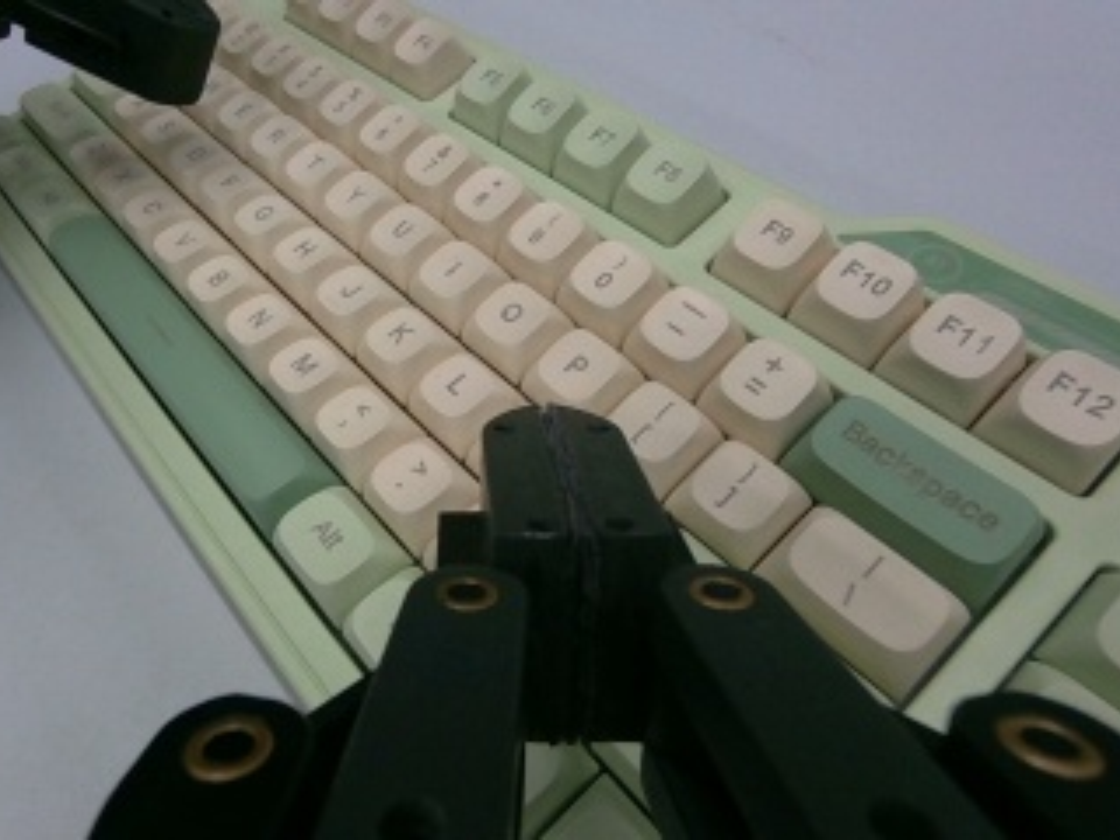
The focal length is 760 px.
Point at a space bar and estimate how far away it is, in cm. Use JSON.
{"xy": [253, 449], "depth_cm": 15.2}
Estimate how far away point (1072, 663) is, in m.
0.105
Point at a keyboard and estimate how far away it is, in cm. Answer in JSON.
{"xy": [358, 253], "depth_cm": 18.2}
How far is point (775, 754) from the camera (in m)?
0.048
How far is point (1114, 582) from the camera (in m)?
0.109
